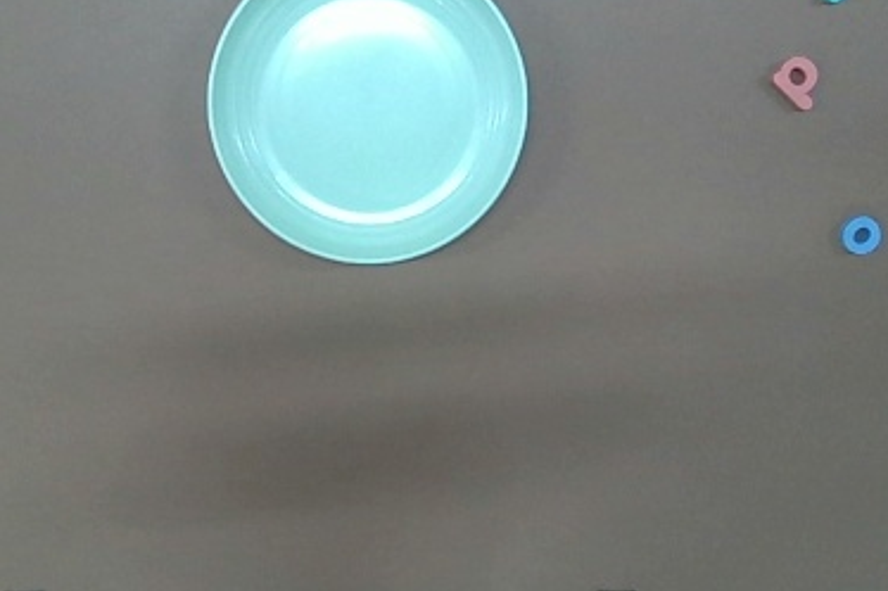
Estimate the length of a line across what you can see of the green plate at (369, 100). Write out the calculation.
True size: about 19.8 cm
Edges: (207, 103), (528, 103)
Size in the image = 528 - 207 = 321 px
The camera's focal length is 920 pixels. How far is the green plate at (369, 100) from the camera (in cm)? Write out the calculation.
Depth = focal length * true size / size in the image = 920 * 19.8 / 321 = 56.7 cm
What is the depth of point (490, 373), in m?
0.626
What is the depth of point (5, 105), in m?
0.594
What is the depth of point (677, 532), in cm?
64.7
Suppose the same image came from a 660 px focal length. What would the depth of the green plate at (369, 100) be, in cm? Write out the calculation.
Depth = focal length * true size / size in the image = 660 * 19.8 / 321 = 40.7 cm
